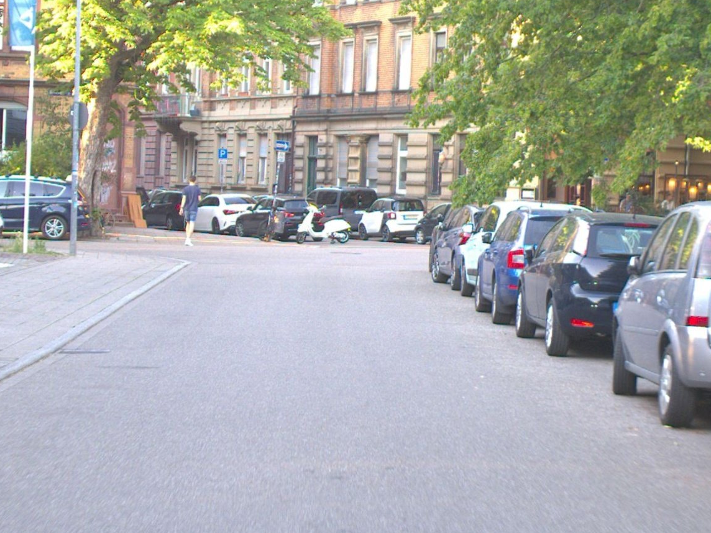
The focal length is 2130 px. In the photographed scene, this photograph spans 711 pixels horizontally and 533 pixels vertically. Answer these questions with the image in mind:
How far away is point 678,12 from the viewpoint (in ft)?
100

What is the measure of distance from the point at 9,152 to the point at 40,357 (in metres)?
43.2

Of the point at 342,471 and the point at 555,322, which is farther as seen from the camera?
the point at 555,322

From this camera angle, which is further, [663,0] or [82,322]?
[663,0]

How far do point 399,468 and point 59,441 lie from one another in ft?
7.64

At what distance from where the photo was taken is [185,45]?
56.8 metres

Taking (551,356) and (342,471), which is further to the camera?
(551,356)

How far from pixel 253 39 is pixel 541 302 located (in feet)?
131

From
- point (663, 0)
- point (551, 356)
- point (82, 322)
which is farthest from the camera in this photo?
point (663, 0)

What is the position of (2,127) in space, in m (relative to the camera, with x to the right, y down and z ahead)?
(-11.92, -4.68, 71.78)

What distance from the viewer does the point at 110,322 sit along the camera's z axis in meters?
24.5

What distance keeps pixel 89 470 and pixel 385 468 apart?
164cm

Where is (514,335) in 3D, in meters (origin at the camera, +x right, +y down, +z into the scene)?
(1.82, 0.79, 24.45)

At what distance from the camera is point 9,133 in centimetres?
7408

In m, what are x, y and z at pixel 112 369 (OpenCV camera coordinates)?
(-2.11, 0.89, 18.50)

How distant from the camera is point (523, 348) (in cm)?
2257

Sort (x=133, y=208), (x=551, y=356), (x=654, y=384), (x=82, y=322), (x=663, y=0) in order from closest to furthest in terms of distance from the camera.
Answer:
1. (x=654, y=384)
2. (x=551, y=356)
3. (x=82, y=322)
4. (x=663, y=0)
5. (x=133, y=208)

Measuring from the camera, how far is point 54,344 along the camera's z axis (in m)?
21.3

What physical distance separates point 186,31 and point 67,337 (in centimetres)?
3503

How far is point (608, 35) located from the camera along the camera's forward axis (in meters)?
32.4

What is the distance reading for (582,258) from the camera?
849 inches

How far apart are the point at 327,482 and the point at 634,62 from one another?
69.0ft

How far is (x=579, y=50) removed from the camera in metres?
34.5
